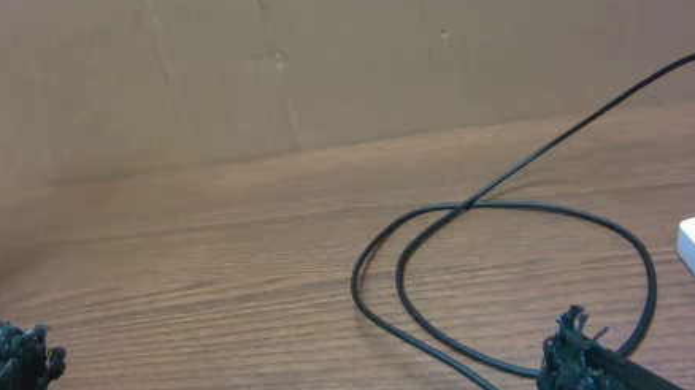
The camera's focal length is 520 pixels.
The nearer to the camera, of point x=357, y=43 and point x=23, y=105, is point x=357, y=43.
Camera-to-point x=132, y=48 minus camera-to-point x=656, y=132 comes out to 9.5 centimetres.
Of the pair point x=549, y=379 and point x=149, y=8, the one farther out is point x=149, y=8.
